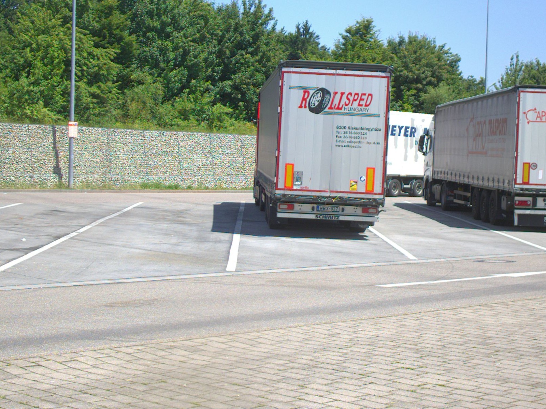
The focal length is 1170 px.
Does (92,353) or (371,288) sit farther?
(371,288)

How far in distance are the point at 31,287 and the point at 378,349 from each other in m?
7.48

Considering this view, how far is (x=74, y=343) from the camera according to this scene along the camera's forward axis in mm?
10267

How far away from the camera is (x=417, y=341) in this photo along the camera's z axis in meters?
10.0

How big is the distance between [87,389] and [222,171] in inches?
1849

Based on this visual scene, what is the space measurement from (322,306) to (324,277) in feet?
14.5

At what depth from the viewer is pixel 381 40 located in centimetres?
7031

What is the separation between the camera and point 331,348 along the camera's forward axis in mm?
9592

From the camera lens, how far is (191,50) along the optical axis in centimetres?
5754

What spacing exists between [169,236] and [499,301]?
12.2 m

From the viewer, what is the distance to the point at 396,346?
9.78m

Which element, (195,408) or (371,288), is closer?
(195,408)

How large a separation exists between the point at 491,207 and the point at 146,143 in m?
19.4

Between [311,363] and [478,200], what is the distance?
3478 centimetres

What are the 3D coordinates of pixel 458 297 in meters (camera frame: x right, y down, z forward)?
(2.36, 1.18, 14.96)

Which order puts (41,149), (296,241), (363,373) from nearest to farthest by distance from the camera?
1. (363,373)
2. (296,241)
3. (41,149)

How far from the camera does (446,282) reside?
17.3 meters

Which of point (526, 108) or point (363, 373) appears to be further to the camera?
point (526, 108)

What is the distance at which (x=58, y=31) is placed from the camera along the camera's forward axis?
52.5 m

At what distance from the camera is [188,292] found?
15.3 m

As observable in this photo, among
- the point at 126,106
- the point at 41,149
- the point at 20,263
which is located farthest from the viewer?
the point at 126,106

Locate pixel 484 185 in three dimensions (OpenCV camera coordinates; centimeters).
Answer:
(688, -62, 3808)

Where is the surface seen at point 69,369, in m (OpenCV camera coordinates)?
(-1.42, 1.14, 8.15)
